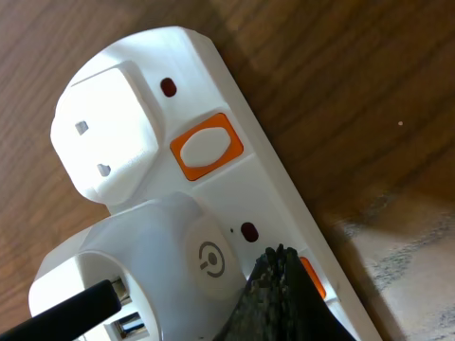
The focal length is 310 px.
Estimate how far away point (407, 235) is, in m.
0.107
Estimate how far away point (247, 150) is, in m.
0.104
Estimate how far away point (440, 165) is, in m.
0.099
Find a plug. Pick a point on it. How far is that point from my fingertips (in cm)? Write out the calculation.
Where the fingertips would meet: pixel (264, 282), depth ~ 9.5 cm
Plug: pixel (104, 141), depth ~ 11.2 cm
Forward = object depth - fingertip depth = 11.2 - 9.5 = 1.7 cm
Right of the fingertips ~ -5.8 cm
Down from the fingertips ~ -4.5 cm
Straight-line distance = sqrt(forward**2 + right**2 + down**2) = sqrt(1.7**2 + (-5.8)**2 + (-4.5)**2) = 7.5 cm
